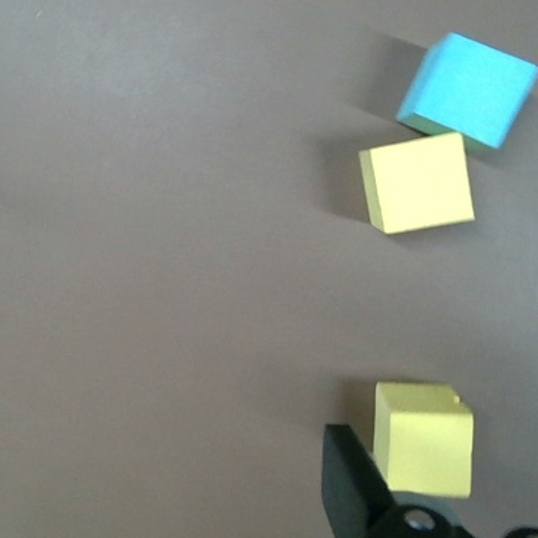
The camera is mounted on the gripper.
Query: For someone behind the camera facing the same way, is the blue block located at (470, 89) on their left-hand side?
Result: no
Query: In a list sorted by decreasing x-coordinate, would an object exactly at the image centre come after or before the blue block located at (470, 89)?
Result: after
